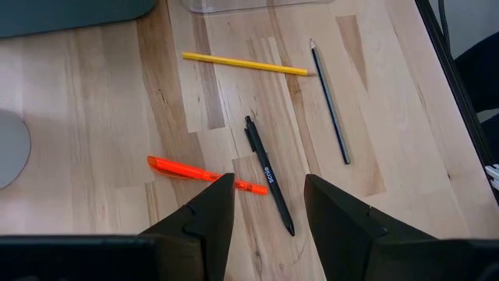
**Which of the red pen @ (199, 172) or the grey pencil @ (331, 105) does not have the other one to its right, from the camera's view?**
The grey pencil

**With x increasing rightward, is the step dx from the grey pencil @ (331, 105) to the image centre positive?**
No

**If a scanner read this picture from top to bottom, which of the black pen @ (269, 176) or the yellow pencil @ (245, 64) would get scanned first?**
The yellow pencil

